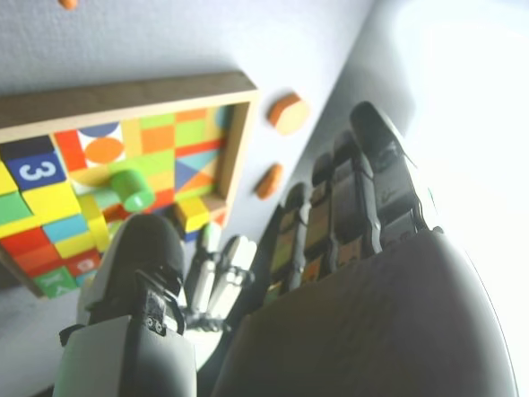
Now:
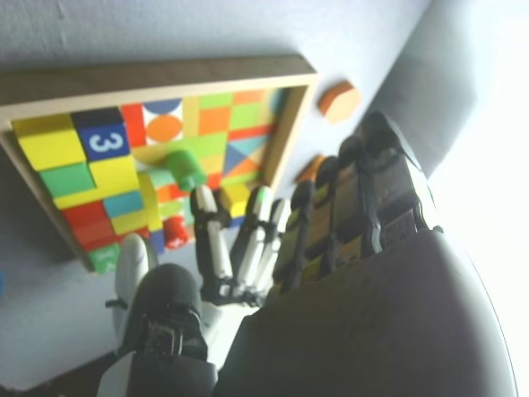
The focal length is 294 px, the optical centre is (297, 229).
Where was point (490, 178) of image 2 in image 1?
[439, 180]
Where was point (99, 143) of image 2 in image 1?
[29, 172]
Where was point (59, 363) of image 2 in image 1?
[21, 389]
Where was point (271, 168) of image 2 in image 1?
[225, 181]
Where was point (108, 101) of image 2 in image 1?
[37, 131]
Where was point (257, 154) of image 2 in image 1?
[210, 168]
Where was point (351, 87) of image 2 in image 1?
[299, 99]
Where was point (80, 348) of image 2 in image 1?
[42, 372]
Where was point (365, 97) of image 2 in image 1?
[314, 108]
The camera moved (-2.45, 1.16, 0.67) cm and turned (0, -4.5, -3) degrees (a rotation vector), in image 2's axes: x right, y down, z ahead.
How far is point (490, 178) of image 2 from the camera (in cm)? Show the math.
In image 1: (439, 180)
Lens distortion: small
With the camera's turn undone = (439, 180) rotated by (0, 4.5, 3) degrees = (471, 186)
Parallax in x = 471 − 490 = -19 px
Pixels from centre = 471 − 297 = 174 px
Depth = (focal length × move right − pixels from centre × move ahead) ÷ parallax = (294 × (-2.45) − 174 × 0.67) ÷ (-19) = (-720.3 − 116.58) ÷ (-19) = -836.88 ÷ (-19) = 44.0 cm
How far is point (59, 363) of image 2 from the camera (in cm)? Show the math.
In image 1: (21, 389)
Lens distortion: too large to triangulate
Estimated depth ≈ 60.4 cm
